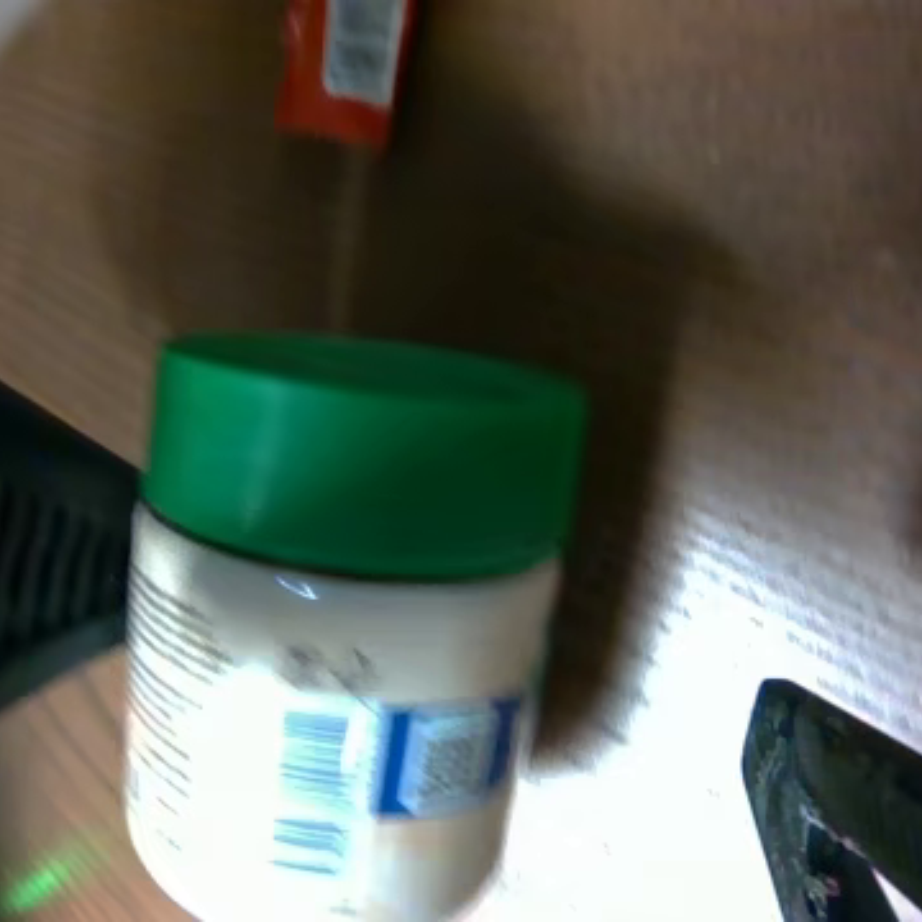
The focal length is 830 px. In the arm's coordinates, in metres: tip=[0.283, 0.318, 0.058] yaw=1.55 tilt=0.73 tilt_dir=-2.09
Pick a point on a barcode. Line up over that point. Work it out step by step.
Barcode: at (370, 85)
Going straight down, the gripper lands at: (454, 699)
Gap right in the picture ≈ -0.041 m
Gap up in the picture ≈ 0.098 m
Picture right, in the arm's axes = (cos(yaw), sin(yaw)) = (cos(1.55), sin(1.55)) = (0.021, 1.000)
Picture up, in the arm's axes = (-sin(yaw), cos(yaw)) = (-1.000, 0.021)
Move = gap right · picture right + gap up · picture up = -0.041 · (0.021, 1.000) + 0.098 · (-1.000, 0.021) = (-0.099, -0.039) m
New position = tip + move = (0.283, 0.318) + (-0.099, -0.039) = (0.184, 0.279) m
Length of the move = √((-0.099)² + (-0.039)²) = 0.106 m
Lined up to begin with (within 0.02 m)? 0.106 ≥ 0.02, so no
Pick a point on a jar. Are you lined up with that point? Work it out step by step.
Jar: at (352, 516)
Going straight down, the gripper lands at: (454, 699)
Gap right in the picture ≈ -0.009 m
Gap up in the picture ≈ 0.027 m
Picture right, in the arm's axes = (cos(yaw), sin(yaw)) = (cos(1.55), sin(1.55)) = (0.021, 1.000)
Picture up, in the arm's axes = (-sin(yaw), cos(yaw)) = (-1.000, 0.021)
Move = gap right · picture right + gap up · picture up = -0.009 · (0.021, 1.000) + 0.027 · (-1.000, 0.021) = (-0.027, -0.008) m
New position = tip + move = (0.283, 0.318) + (-0.027, -0.008) = (0.256, 0.310) m
Length of the move = √((-0.027)² + (-0.008)²) = 0.028 m
Lined up (within 0.02 m)? 0.028 ≥ 0.02, so no
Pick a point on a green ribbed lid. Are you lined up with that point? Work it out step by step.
Green ribbed lid: at (364, 459)
Going straight down, the gripper lands at: (454, 699)
Gap right in the picture ≈ -0.008 m
Gap up in the picture ≈ 0.034 m
Picture right, in the arm's axes = (cos(yaw), sin(yaw)) = (cos(1.55), sin(1.55)) = (0.021, 1.000)
Picture up, in the arm's axes = (-sin(yaw), cos(yaw)) = (-1.000, 0.021)
Move = gap right · picture right + gap up · picture up = -0.008 · (0.021, 1.000) + 0.034 · (-1.000, 0.021) = (-0.034, -0.007) m
New position = tip + move = (0.283, 0.318) + (-0.034, -0.007) = (0.249, 0.311) m
Length of the move = √((-0.034)² + (-0.007)²) = 0.035 m
Lined up (within 0.02 m)? 0.035 ≥ 0.02, so no
